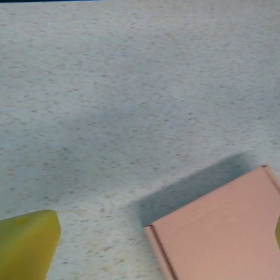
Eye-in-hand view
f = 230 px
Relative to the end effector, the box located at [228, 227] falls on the right.
